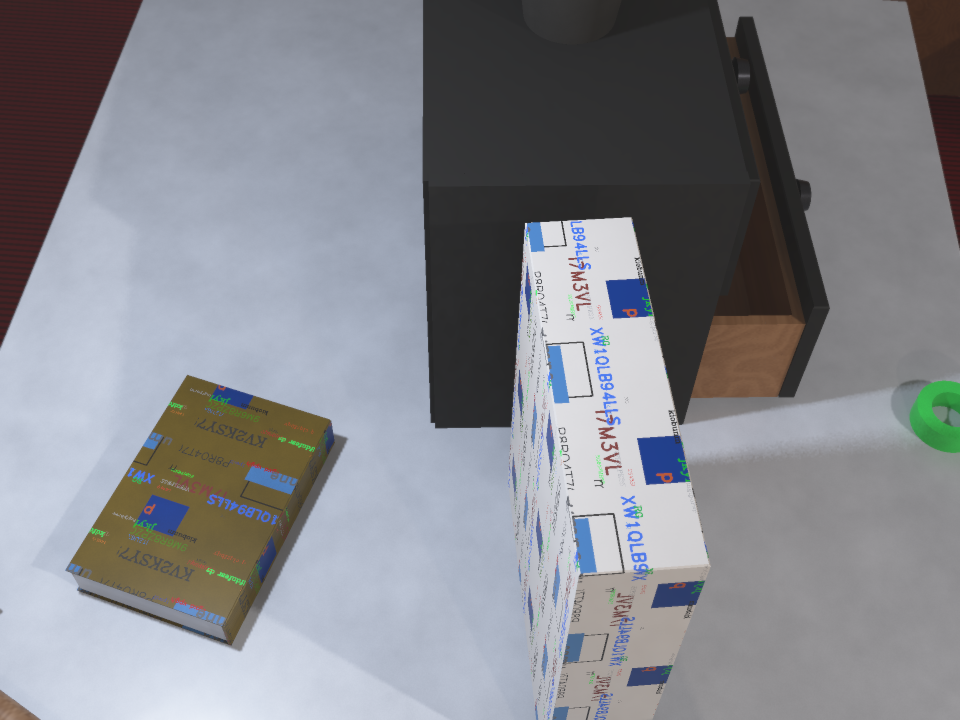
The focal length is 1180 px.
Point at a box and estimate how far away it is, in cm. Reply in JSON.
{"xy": [598, 479], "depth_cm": 55.0}
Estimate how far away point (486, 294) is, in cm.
77.0
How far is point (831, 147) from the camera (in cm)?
108.7
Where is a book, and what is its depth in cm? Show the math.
Pixel: (204, 509)
Edges: (144, 614), (256, 396)
Size in pixels = sqrt((256 - 144)^2 + (614 - 396)^2) = 245 px
Actual size ≈ 17.4 cm
Depth = focal length * actual size / size in pixels = 1180 * 17.4 / 245 = 83.8 cm
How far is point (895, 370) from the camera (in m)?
0.94
